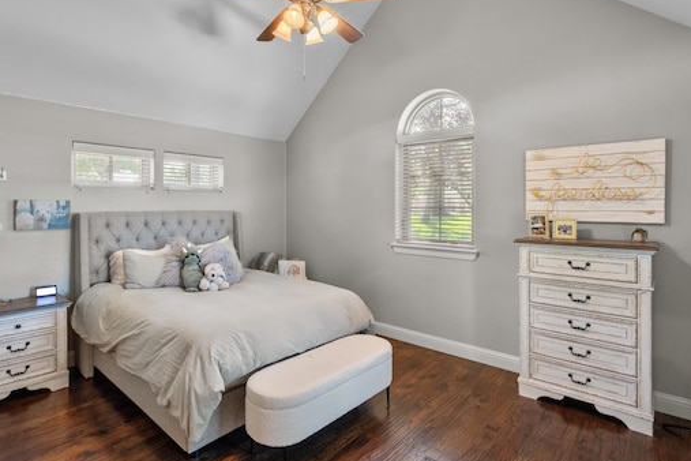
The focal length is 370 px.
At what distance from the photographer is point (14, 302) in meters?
2.89

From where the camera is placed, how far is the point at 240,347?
7.15 ft

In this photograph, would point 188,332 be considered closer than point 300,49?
Yes

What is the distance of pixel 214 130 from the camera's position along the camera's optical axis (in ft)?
13.9

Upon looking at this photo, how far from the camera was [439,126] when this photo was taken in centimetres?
374

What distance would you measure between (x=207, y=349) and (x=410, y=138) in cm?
281

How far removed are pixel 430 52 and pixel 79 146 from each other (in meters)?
3.36

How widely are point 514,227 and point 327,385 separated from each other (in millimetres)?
2076

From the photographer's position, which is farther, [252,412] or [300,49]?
[300,49]

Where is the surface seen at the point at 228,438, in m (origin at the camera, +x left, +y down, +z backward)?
(0.73, 1.29, -2.36)

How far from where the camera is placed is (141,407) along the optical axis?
98.2 inches

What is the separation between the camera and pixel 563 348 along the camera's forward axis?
2.70m

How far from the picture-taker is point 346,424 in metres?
2.53

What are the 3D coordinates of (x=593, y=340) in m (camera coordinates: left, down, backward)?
(-1.66, 0.73, -2.58)

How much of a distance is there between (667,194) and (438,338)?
85.1 inches

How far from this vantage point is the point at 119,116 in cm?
349

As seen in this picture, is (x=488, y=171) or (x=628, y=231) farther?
(x=488, y=171)

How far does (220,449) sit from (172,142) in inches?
117

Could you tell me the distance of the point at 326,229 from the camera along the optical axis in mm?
4604

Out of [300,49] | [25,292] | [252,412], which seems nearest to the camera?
[252,412]

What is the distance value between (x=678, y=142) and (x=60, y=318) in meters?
4.64

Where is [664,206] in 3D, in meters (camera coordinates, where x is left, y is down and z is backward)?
(-2.16, -0.17, -2.58)

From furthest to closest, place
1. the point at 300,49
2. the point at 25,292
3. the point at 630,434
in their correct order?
the point at 300,49, the point at 25,292, the point at 630,434
